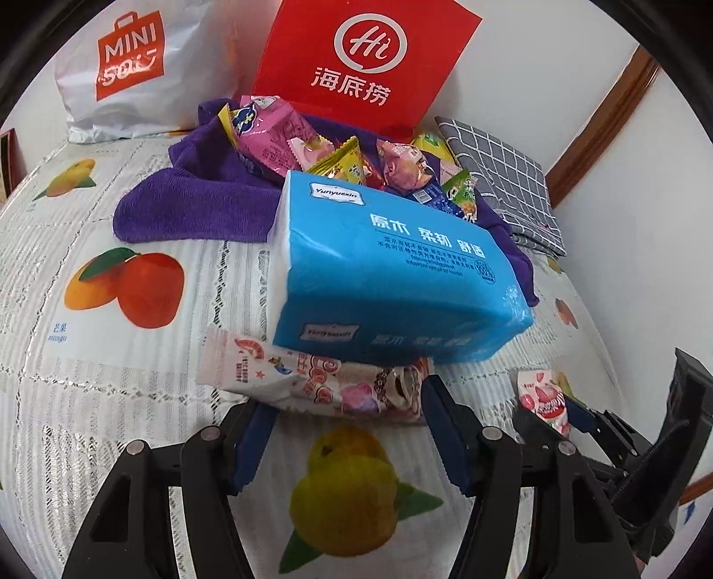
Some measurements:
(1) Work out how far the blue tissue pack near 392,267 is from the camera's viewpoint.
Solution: Around 11 cm.
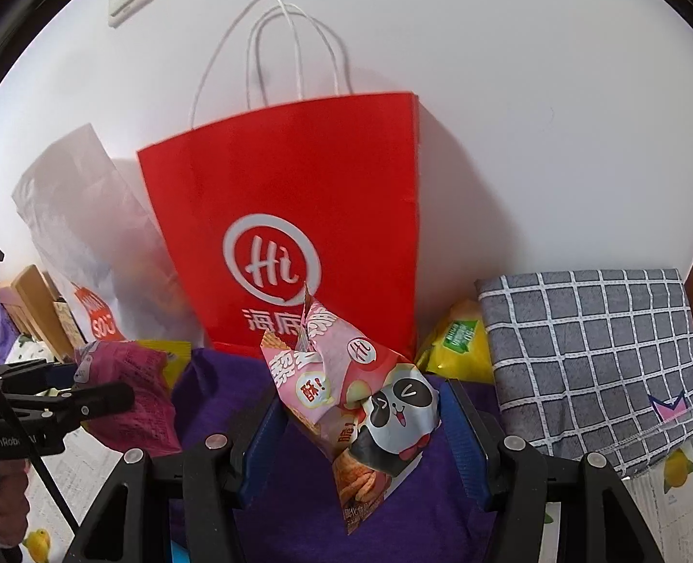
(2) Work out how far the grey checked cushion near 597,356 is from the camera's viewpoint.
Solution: Around 22 cm.
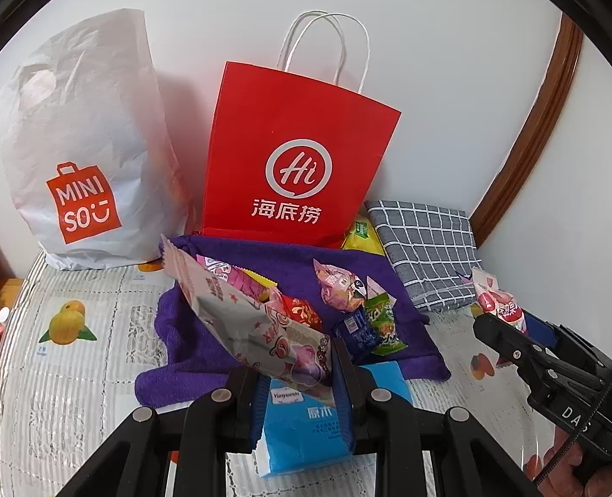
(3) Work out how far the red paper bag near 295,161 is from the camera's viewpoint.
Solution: Around 31 cm.
